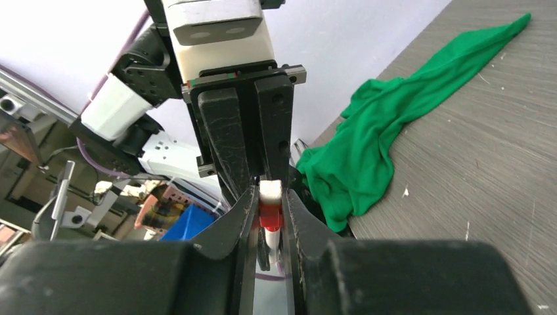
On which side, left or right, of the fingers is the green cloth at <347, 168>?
right
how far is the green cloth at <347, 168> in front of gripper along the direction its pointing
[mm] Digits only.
202
